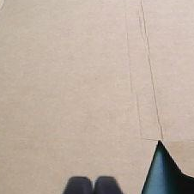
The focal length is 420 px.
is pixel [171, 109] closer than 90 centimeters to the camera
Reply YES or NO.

YES

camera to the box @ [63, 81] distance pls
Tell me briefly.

Somewhere near 42.2 centimeters.

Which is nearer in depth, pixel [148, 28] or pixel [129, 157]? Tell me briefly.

Pixel [129, 157], I think.

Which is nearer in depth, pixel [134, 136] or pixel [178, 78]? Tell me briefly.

Looks like pixel [134, 136].

